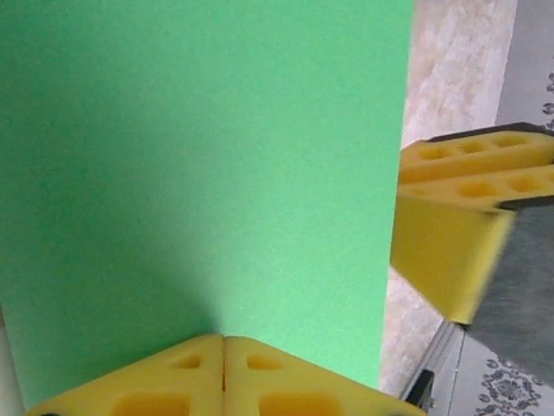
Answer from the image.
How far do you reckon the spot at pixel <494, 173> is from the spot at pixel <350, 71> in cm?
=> 7.5
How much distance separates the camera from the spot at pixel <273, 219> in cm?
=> 9.7
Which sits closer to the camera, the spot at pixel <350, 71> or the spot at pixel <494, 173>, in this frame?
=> spot at pixel <350, 71>
